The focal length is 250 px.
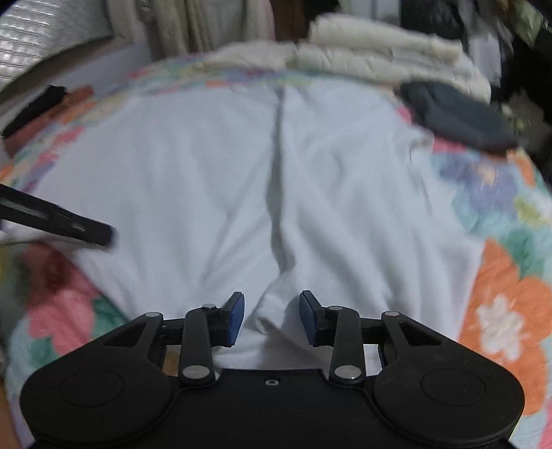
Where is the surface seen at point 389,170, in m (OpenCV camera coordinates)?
(0.129, -0.075, 0.252)

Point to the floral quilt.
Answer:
(507, 311)

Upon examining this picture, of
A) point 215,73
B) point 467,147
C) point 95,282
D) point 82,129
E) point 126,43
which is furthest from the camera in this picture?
point 126,43

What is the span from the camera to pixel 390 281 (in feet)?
0.542

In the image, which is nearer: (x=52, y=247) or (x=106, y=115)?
(x=52, y=247)

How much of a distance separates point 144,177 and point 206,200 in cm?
11.4

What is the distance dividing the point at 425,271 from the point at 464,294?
4.0 centimetres

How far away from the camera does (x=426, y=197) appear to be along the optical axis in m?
0.226

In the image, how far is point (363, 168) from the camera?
0.828 ft

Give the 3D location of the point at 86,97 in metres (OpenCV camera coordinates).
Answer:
(-0.765, -0.589, 0.733)

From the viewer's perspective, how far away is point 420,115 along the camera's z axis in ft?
1.110

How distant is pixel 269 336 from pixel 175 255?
0.105 metres

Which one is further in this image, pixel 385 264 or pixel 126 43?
pixel 126 43

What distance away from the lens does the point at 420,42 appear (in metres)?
0.378

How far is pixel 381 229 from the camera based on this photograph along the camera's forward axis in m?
0.197

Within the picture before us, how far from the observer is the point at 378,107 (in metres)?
0.344

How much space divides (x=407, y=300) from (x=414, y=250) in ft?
0.156

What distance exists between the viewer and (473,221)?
0.206 meters
